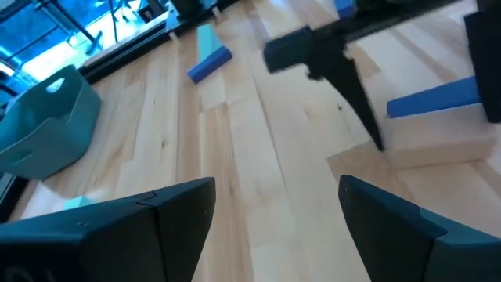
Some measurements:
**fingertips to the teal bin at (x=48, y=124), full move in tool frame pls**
30.8 cm left, 4.2 cm down and 25.4 cm forward.

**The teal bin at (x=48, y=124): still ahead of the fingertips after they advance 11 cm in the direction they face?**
Yes.

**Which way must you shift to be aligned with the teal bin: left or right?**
Left.

